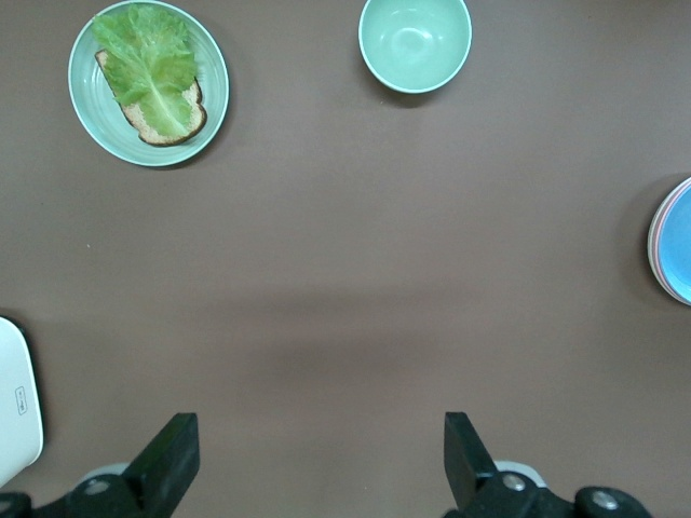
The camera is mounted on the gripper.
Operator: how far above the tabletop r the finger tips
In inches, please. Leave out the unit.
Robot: 16.8
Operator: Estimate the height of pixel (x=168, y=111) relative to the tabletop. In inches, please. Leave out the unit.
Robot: 1.5
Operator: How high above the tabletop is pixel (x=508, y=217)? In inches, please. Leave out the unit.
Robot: 0.0
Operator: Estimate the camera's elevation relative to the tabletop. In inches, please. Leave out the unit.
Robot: 22.8
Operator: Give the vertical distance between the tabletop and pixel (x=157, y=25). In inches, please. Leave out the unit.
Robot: 1.1
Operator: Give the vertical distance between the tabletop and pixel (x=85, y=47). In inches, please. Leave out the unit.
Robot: 0.7
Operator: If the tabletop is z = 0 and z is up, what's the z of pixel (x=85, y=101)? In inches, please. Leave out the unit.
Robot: 0.7
